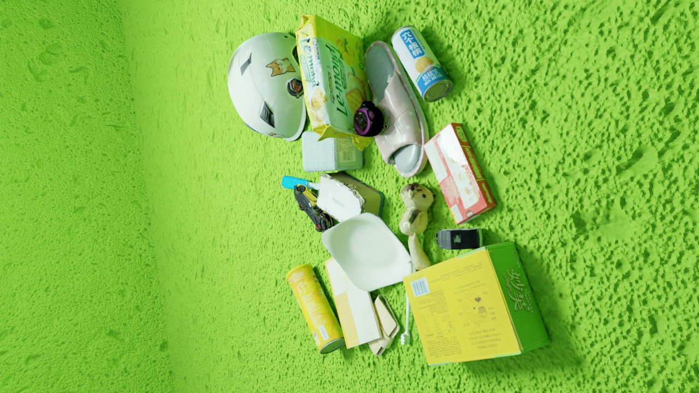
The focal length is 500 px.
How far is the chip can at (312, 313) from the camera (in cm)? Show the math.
Opposite edges: (296, 266), (334, 350)
Actual size across the view ≈ 22.3 cm
Apparent size = √((334 - 296)² + (350 - 266)²) = 92 px
Depth = focal length · actual size / apparent size = 500 · 22.3 / 92 = 121.2 cm
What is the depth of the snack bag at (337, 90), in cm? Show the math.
Opposite edges: (317, 15), (334, 137)
Actual size across the view ≈ 23.6 cm
Apparent size = √((334 - 317)² + (137 - 15)²) = 123 px
Depth = focal length · actual size / apparent size = 500 · 23.6 / 123 = 95.9 cm
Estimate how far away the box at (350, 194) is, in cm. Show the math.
Opposite edges: (319, 182), (380, 215)
Actual size across the view ≈ 14.8 cm
Apparent size = √((380 - 319)² + (215 - 182)²) = 69 px
Depth = focal length · actual size / apparent size = 500 · 14.8 / 69 = 107.2 cm
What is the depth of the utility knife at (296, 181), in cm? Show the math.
Opposite edges: (281, 180), (319, 188)
Actual size across the view ≈ 9.7 cm
Apparent size = √((319 - 281)² + (188 - 180)²) = 39 px
Depth = focal length · actual size / apparent size = 500 · 9.7 / 39 = 124.4 cm
